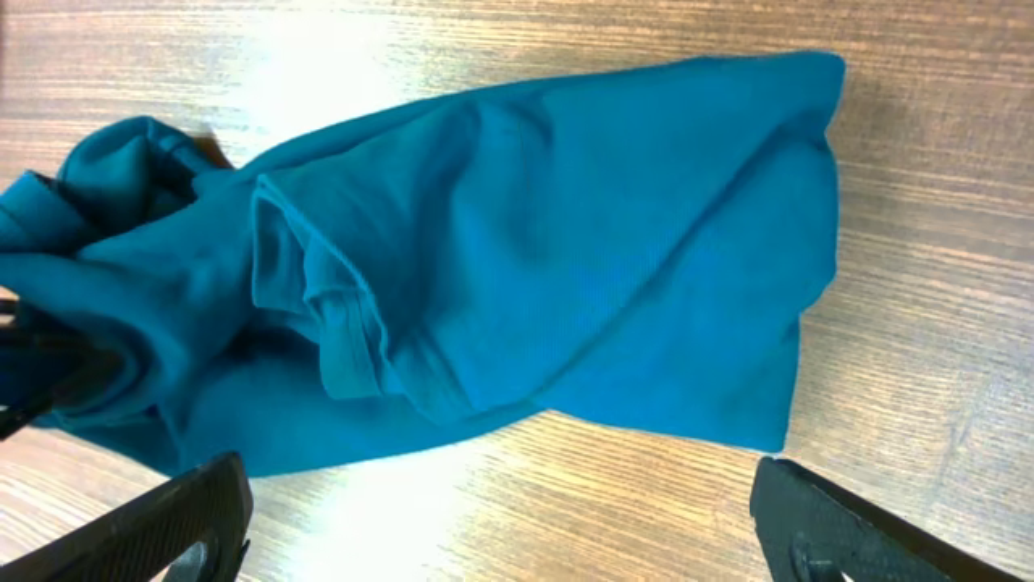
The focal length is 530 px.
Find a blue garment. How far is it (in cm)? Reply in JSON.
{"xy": [508, 251], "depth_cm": 20.5}
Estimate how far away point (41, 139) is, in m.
0.346
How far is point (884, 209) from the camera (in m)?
0.204
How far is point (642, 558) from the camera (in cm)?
25.3
